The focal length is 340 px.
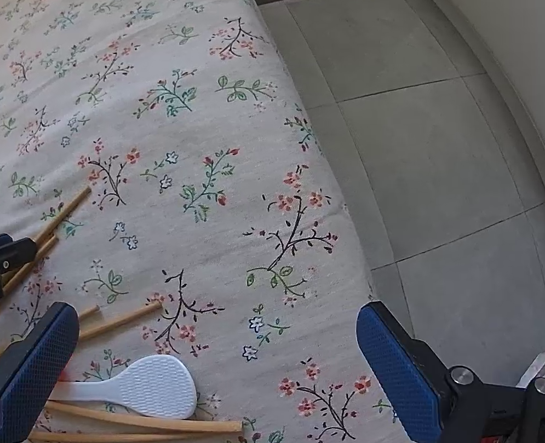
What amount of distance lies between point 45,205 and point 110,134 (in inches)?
3.11

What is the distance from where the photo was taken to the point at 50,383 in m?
0.077

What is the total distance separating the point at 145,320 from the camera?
0.199m

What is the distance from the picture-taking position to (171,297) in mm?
202

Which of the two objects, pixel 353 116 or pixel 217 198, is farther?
pixel 353 116

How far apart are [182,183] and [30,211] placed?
0.136 meters

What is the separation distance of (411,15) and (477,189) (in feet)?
1.399

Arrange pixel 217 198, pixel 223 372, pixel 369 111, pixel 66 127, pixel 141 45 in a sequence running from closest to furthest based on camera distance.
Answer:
1. pixel 223 372
2. pixel 217 198
3. pixel 66 127
4. pixel 141 45
5. pixel 369 111

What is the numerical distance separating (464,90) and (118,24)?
24.98 inches

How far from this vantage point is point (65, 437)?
0.177m

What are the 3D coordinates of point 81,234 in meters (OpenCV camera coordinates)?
(-0.137, 0.011, 0.215)

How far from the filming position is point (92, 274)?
8.18 inches

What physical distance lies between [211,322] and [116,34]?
10.80 inches

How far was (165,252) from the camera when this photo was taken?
0.208m

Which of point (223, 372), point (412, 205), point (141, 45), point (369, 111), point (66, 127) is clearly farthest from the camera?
point (369, 111)

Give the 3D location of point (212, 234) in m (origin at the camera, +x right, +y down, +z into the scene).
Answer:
(-0.037, 0.008, 0.209)

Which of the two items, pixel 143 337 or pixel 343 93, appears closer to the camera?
pixel 143 337

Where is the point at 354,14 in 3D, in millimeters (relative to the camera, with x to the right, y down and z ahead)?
(200, -455, 635)

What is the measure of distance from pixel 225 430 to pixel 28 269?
0.191 metres

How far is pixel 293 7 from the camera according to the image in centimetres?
65.2

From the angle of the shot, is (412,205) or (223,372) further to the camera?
(412,205)

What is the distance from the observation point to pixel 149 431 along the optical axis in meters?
0.180

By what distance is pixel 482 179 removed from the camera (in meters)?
0.528
